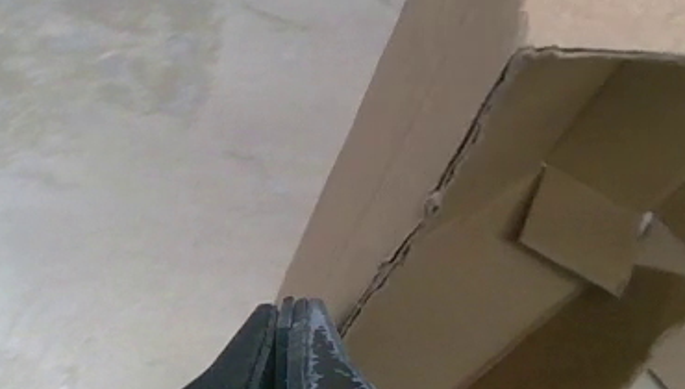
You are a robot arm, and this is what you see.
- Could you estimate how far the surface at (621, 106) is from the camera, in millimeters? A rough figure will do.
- Somewhere near 327 mm.
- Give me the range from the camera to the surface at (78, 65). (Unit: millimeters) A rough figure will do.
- I'd estimate 342 mm.
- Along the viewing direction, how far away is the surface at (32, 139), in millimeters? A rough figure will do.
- Approximately 322 mm.
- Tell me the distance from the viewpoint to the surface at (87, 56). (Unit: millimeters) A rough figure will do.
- The surface at (87, 56) sits about 346 mm away.
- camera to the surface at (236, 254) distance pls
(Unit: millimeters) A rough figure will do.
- Close to 334 mm.
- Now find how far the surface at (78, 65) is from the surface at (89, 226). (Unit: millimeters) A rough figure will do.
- Just about 75 mm.
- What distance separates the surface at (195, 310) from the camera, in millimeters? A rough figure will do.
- 319 mm, roughly.
